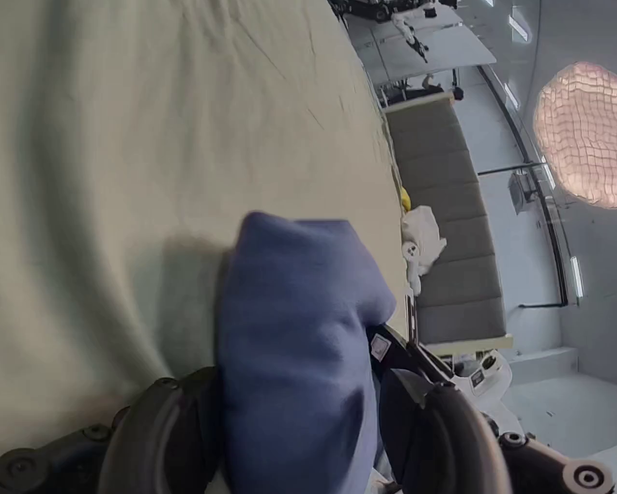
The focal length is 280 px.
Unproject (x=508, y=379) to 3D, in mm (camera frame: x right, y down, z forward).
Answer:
(169, 110, 173)

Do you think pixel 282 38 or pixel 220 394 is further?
pixel 282 38

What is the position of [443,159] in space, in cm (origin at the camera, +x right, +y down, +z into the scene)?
(58.7, -38.7, 106.6)

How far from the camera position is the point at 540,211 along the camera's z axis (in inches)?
203.40

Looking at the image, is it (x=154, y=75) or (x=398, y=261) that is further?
(x=398, y=261)

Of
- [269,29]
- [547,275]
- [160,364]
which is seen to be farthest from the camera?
[547,275]

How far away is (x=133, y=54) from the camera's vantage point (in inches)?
3.35

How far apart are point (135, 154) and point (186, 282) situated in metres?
0.056

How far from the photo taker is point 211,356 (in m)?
0.111

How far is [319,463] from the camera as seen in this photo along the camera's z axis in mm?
82

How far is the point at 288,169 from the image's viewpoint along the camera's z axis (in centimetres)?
20.6

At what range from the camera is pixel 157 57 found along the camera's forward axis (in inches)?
3.83

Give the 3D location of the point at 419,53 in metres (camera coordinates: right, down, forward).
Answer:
(1.095, -1.938, 2.145)

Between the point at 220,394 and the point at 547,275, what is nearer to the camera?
the point at 220,394

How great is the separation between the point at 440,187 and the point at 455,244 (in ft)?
0.825

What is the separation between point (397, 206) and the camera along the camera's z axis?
0.937m

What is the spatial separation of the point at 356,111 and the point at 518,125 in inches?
290.71

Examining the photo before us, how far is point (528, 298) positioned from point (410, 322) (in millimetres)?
6701

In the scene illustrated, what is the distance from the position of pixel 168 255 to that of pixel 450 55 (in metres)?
3.367

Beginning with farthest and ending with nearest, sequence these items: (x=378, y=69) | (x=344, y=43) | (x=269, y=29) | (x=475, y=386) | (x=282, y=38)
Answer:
(x=378, y=69), (x=344, y=43), (x=282, y=38), (x=269, y=29), (x=475, y=386)

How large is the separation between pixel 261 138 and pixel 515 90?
8.330 m

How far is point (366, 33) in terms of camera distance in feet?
9.700

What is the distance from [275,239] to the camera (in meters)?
0.114
